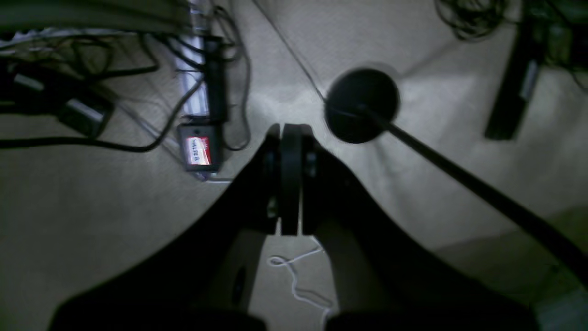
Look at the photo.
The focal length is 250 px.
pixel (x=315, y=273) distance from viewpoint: 44 cm.
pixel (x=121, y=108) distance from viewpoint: 36 cm.
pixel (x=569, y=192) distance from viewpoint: 46 cm.
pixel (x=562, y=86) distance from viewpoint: 38 cm.
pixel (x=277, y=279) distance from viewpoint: 44 cm.
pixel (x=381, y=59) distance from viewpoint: 35 cm.
